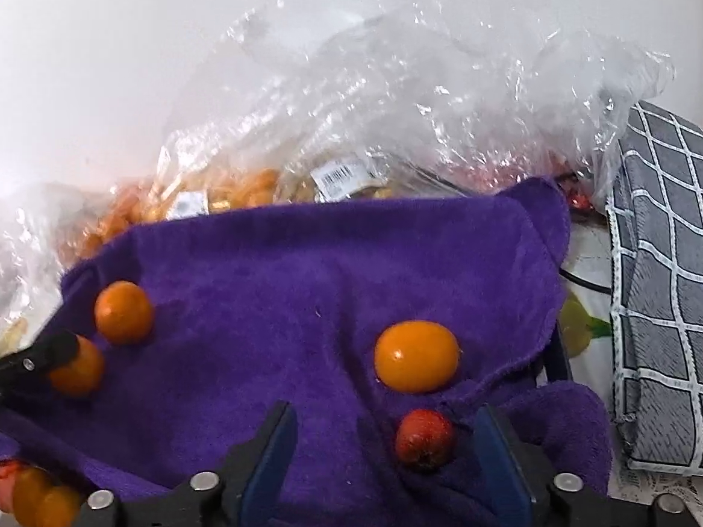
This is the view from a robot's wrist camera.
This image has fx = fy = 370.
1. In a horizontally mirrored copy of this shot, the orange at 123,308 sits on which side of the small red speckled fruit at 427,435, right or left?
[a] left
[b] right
b
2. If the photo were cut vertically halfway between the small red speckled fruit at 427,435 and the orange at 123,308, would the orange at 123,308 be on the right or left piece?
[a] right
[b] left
b
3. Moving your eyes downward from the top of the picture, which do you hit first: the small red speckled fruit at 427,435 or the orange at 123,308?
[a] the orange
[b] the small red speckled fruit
a
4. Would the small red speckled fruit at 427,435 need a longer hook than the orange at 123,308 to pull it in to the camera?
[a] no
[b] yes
a
